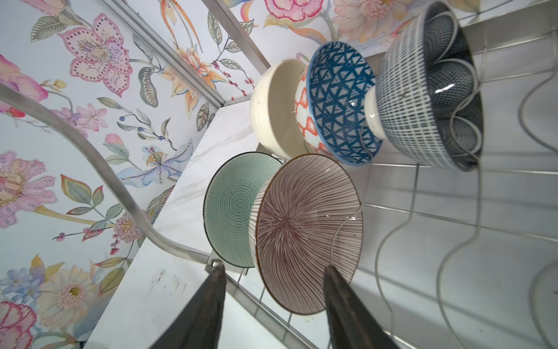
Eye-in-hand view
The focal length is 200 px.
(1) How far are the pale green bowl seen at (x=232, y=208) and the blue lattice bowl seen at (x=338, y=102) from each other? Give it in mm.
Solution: 174
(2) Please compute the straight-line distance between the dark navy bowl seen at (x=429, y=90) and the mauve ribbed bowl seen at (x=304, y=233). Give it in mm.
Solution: 142
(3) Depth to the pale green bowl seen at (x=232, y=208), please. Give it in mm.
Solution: 207
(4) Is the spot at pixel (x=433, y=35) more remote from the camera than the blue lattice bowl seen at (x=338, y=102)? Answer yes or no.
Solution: No
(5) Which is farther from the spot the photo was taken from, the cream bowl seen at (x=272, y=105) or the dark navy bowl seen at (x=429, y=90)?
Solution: cream bowl
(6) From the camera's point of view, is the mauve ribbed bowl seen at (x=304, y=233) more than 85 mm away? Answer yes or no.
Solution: Yes
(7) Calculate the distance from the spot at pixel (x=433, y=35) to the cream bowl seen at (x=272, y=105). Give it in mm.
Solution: 146
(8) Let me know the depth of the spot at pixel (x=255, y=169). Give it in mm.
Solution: 220
